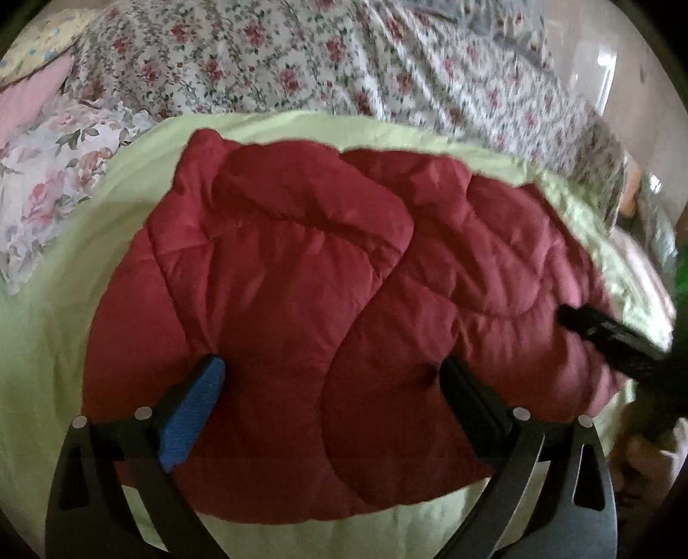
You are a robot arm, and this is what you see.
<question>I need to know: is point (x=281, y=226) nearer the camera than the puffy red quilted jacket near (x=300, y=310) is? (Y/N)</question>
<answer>N</answer>
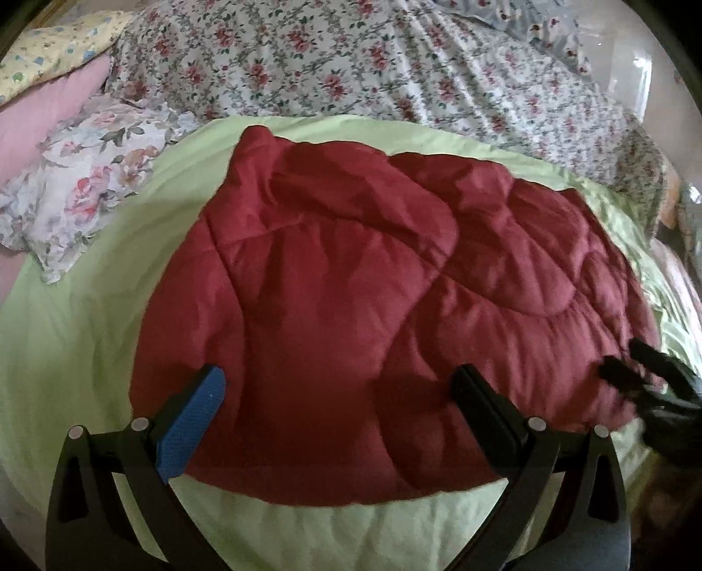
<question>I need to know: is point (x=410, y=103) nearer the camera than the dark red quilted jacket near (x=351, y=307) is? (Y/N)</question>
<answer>N</answer>
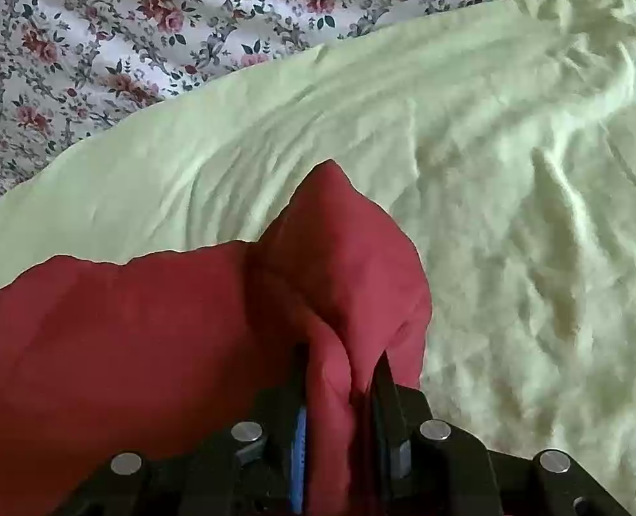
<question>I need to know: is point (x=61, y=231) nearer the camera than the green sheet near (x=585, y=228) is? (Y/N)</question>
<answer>N</answer>
